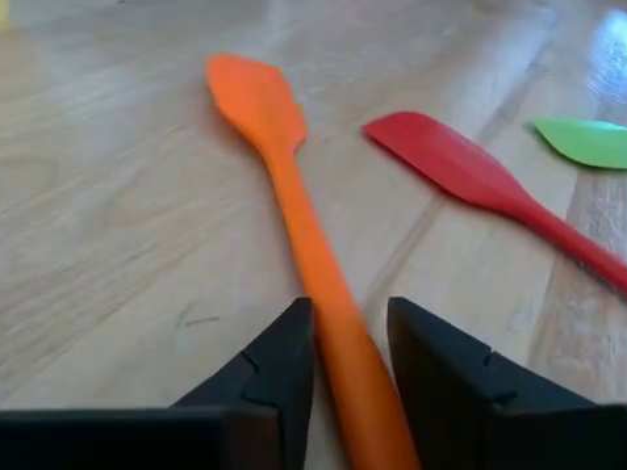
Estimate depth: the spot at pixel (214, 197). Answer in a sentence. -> The spot at pixel (214, 197) sits about 14.6 centimeters away.
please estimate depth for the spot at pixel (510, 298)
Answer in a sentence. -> I'd say 13.6 centimeters.
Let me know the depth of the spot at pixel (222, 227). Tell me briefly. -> Estimated at 13.7 centimeters.
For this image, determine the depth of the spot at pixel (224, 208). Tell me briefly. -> Looks like 14.3 centimeters.
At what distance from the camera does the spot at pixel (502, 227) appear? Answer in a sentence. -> The camera is 15.8 centimeters from the spot at pixel (502, 227).
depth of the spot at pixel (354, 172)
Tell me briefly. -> Approximately 16.8 centimeters.
